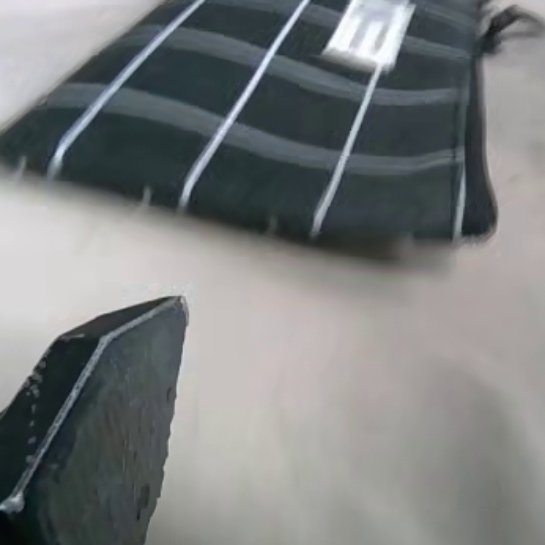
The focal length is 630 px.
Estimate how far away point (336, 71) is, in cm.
21.0
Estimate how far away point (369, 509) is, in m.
0.110
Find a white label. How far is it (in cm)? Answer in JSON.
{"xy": [369, 37], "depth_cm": 23.2}
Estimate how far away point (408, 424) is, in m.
0.124
